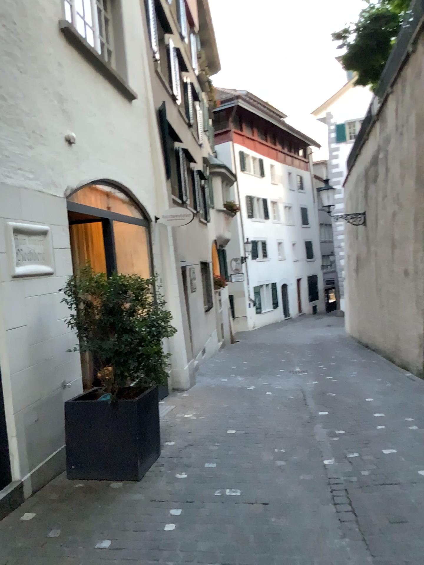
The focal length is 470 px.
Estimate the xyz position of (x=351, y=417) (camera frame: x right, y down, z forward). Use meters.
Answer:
(1.45, 1.46, 4.86)

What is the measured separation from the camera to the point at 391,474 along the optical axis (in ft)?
11.1

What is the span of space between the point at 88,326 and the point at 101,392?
552mm

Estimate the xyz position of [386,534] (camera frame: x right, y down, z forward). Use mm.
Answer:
(975, 1433, 2604)

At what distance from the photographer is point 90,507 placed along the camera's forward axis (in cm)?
313

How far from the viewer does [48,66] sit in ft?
13.5

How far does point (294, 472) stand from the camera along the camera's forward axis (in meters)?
3.58

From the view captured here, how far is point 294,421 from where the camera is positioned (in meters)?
4.90

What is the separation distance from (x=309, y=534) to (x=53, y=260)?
2.79 metres

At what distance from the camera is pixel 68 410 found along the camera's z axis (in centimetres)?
373

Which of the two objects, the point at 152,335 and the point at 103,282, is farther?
the point at 152,335

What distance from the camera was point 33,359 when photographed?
3.56 metres

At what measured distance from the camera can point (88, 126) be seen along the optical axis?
488cm

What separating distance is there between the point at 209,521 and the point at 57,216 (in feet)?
8.85

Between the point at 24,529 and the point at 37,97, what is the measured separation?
125 inches

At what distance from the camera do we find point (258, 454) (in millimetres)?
4008

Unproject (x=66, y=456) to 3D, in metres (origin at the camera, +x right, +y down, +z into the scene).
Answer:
(-1.15, 1.44, 3.73)

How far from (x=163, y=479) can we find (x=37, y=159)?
271cm

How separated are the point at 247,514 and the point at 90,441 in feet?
4.59
